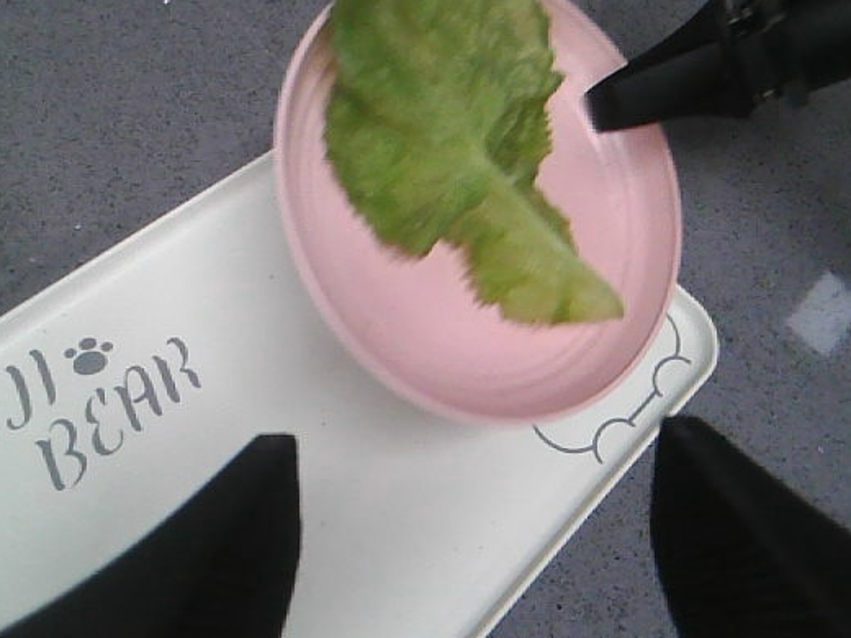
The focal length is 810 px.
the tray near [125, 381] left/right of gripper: left
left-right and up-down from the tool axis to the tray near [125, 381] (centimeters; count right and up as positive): -17, -13
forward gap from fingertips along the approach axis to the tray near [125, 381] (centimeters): 26
